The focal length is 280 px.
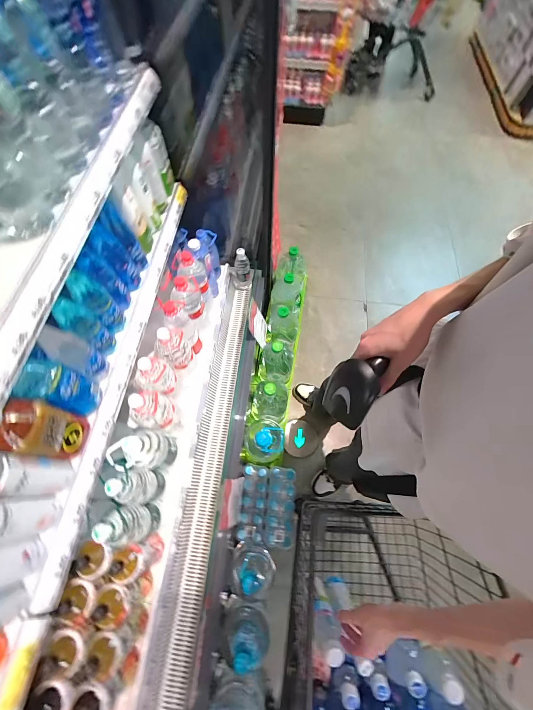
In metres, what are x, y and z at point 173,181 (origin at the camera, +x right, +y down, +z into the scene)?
(-0.289, -0.541, 0.880)

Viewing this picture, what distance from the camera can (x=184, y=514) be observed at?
0.91 metres

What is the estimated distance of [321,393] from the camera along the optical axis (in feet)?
4.04

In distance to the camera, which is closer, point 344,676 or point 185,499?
point 344,676

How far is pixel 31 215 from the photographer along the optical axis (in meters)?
0.45

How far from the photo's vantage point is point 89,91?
52.6 cm

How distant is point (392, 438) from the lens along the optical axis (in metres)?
0.50

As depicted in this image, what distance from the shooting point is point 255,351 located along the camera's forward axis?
1.43 m

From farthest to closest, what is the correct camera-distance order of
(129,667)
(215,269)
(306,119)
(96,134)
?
1. (306,119)
2. (215,269)
3. (129,667)
4. (96,134)

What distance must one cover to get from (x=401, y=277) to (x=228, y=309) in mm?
1275

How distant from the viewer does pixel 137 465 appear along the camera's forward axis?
737mm

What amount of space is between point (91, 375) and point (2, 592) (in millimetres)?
385

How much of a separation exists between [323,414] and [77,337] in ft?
3.29

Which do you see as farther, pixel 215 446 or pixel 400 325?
pixel 215 446

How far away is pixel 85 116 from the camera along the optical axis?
0.52 meters

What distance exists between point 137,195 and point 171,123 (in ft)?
1.08

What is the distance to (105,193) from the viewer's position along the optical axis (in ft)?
1.76

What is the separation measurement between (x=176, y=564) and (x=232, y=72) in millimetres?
1991

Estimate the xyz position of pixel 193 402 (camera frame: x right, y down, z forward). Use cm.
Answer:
(-27.1, 17.7, 105.0)

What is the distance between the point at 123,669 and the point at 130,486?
0.48m

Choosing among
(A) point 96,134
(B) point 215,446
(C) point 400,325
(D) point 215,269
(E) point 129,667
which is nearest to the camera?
(C) point 400,325

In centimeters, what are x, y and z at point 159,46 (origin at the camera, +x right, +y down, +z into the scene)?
(-26.2, -75.6, 69.0)

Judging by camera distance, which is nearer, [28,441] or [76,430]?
[28,441]
